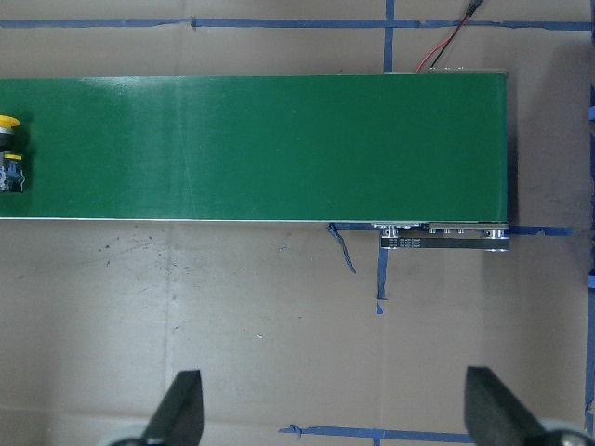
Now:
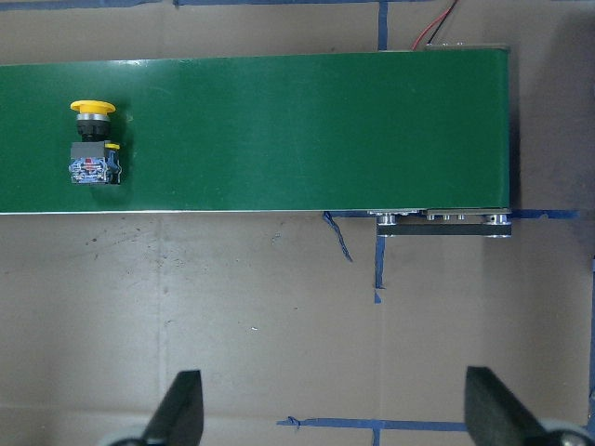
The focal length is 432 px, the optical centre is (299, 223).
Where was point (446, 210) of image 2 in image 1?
[447, 224]
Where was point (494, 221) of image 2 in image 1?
[492, 236]
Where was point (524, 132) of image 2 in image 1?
[522, 152]
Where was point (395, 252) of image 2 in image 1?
[397, 264]
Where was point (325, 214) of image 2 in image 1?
[331, 226]
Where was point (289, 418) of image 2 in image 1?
[291, 426]
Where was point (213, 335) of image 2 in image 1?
[219, 342]
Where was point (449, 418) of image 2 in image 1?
[449, 429]
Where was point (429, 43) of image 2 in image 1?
[432, 66]
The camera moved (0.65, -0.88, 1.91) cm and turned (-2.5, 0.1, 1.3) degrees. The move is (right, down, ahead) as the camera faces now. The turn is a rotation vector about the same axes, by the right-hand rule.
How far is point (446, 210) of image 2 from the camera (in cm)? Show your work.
Same point in image 1: (447, 224)
Lens distortion: small
With the camera's turn undone = (447, 224) rotated by (2.5, -0.1, -1.3) degrees = (446, 202)
Shift in y = 202 - 210 = -8 px, too small to triangulate
Depth ≈ 40.4 cm
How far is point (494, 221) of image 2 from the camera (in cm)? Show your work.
Same point in image 1: (492, 236)
Lens distortion: small
With the camera's turn undone = (492, 236) rotated by (2.5, -0.1, -1.3) degrees = (491, 213)
Shift in y = 213 - 221 = -8 px, too small to triangulate
Depth ≈ 40.6 cm
